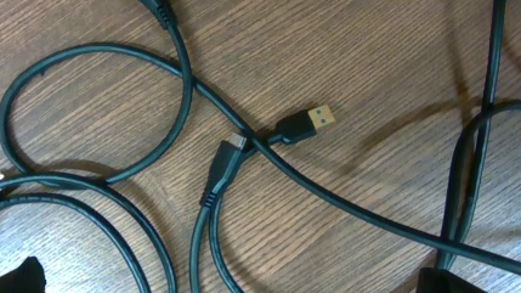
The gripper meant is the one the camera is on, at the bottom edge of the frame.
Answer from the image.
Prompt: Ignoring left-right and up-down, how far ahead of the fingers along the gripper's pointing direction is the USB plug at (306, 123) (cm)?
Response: 13.6 centimeters

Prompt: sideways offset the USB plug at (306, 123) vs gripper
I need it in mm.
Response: 39 millimeters to the right

